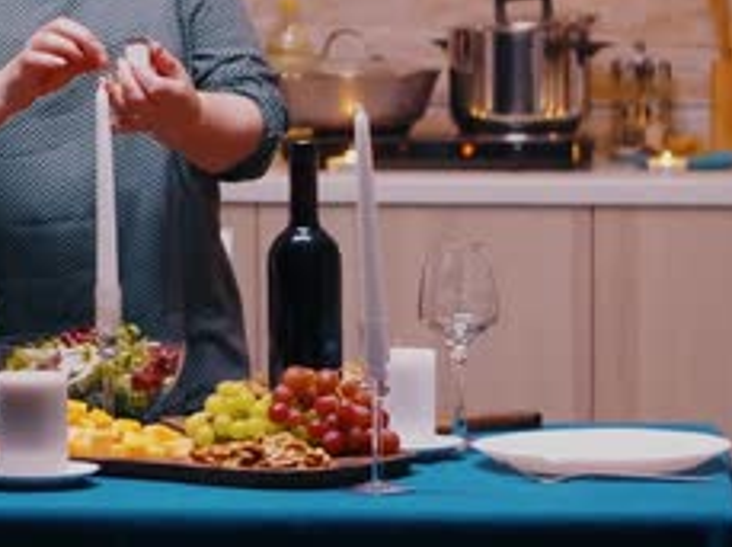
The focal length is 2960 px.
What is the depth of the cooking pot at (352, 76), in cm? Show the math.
Endpoints: (282, 78), (437, 85)
Physical span ≈ 27.1 cm
Span in the image = √((437 - 282)² + (85 - 78)²) = 155 px
Distance = focal length × physical span / span in the image = 2960 × 27.1 / 155 = 517.5 cm
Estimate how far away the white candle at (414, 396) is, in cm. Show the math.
Endpoints: (411, 346), (411, 445)
Physical span ≈ 9.5 cm
Span in the image = 445 - 346 = 99 px
Distance = focal length × physical span / span in the image = 2960 × 9.5 / 99 = 284.0 cm
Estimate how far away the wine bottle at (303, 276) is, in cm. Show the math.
Endpoints: (302, 140), (305, 368)
Physical span ≈ 22.0 cm
Span in the image = √((305 - 302)² + (368 - 140)²) = 228 px
Distance = focal length × physical span / span in the image = 2960 × 22.0 / 228 = 285.6 cm
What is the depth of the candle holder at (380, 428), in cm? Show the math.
Endpoints: (370, 377), (392, 494)
Physical span ≈ 10.5 cm
Span in the image = √((392 - 370)² + (494 - 377)²) = 119 px
Distance = focal length × physical span / span in the image = 2960 × 10.5 / 119 = 261.2 cm
